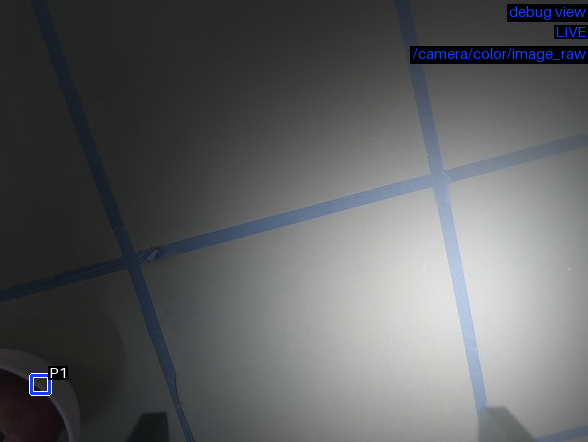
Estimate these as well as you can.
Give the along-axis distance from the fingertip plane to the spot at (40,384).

18.4 cm

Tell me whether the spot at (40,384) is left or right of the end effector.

left

